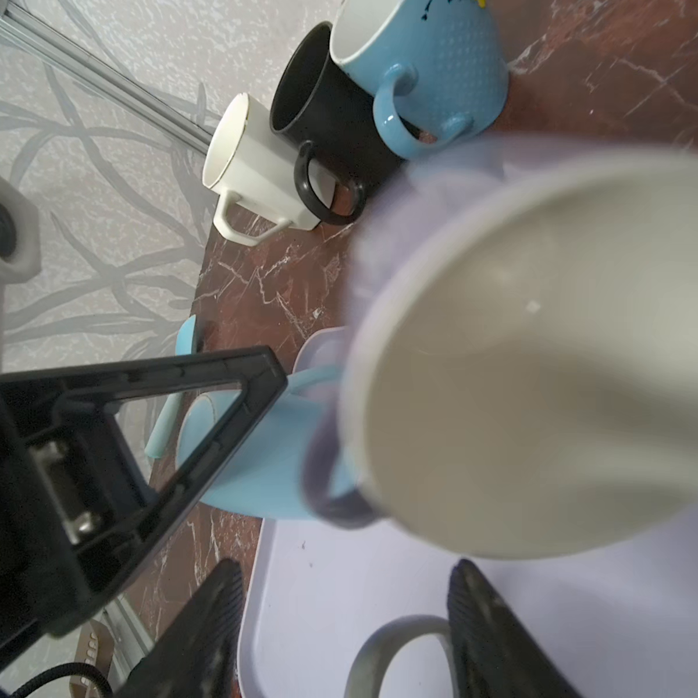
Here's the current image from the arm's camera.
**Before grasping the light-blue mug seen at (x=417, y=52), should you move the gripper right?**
Yes

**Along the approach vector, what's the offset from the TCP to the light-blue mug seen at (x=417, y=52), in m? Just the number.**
0.198

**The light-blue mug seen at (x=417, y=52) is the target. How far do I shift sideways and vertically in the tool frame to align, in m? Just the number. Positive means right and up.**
[0.046, 0.128]

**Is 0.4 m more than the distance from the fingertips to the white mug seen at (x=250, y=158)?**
Yes

